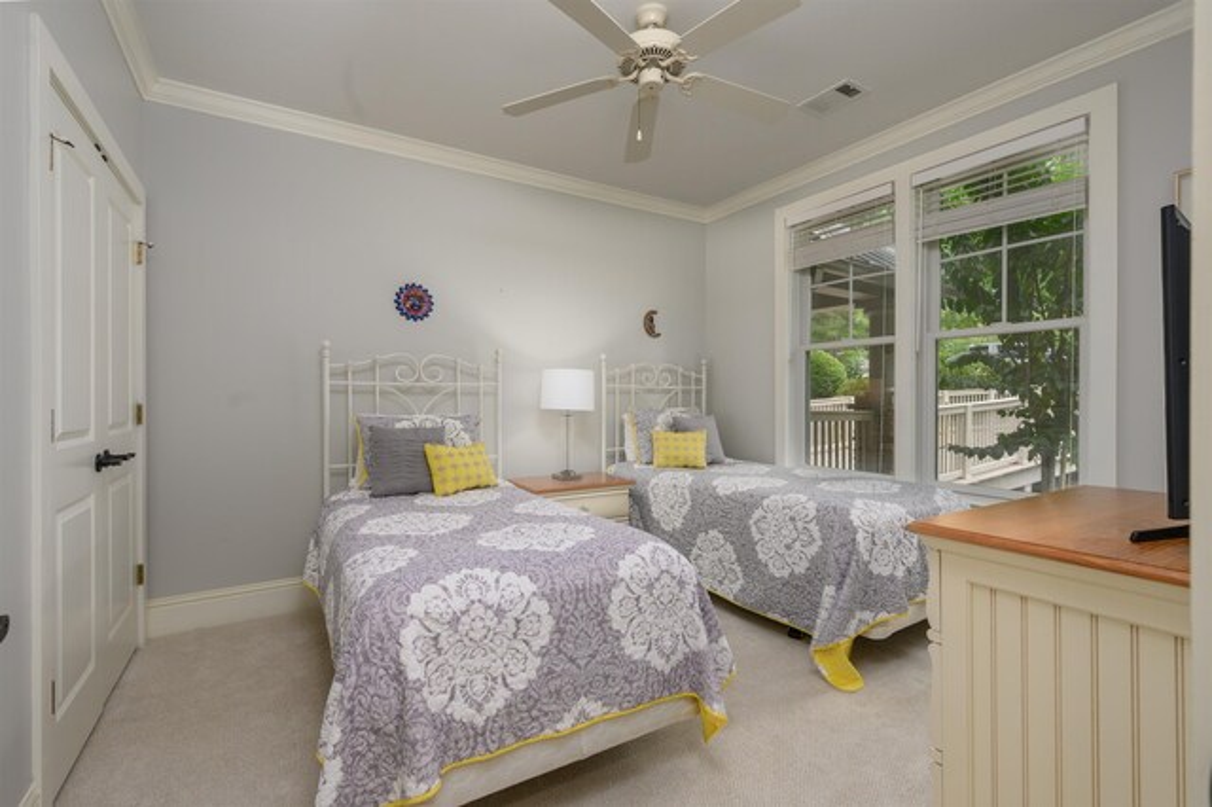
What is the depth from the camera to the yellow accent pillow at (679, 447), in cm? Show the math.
Edge pixels: (652, 449), (706, 449)
Actual span across the line of sight ≈ 36.4 cm
Span in pixels = 706 − 652 = 54 px
Focal length ≈ 570 px
Distance = focal length × actual span ÷ span in pixels = 570 × 36.4 ÷ 54 = 384.2 cm
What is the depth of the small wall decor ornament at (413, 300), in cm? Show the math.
Edge pixels: (393, 302), (434, 302)
Actual span across the line of sight ≈ 24.8 cm
Span in pixels = 434 − 393 = 41 px
Distance = focal length × actual span ÷ span in pixels = 570 × 24.8 ÷ 41 = 344.8 cm
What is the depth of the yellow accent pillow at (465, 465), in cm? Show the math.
Edge pixels: (428, 469), (494, 469)
Actual span across the line of sight ≈ 33.7 cm
Span in pixels = 494 − 428 = 66 px
Distance = focal length × actual span ÷ span in pixels = 570 × 33.7 ÷ 66 = 291.0 cm
